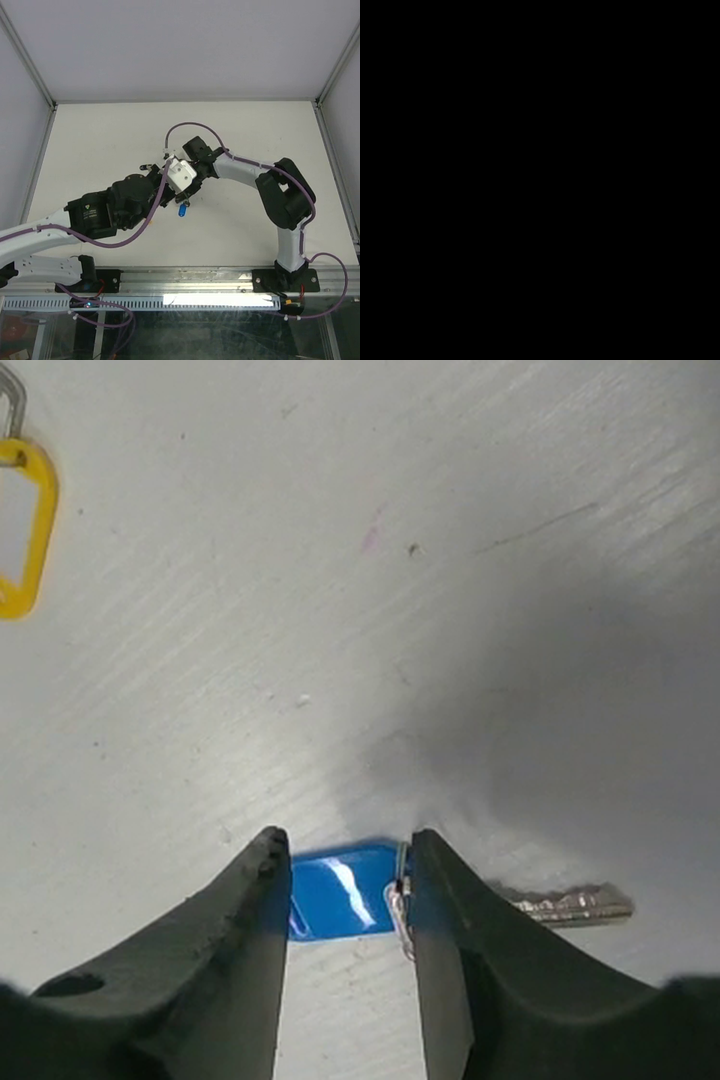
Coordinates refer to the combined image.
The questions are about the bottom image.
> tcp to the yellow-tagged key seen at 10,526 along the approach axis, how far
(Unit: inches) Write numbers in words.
Three inches
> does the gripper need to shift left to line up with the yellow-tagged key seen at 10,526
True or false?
True
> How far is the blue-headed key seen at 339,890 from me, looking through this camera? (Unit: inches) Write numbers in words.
Seven inches
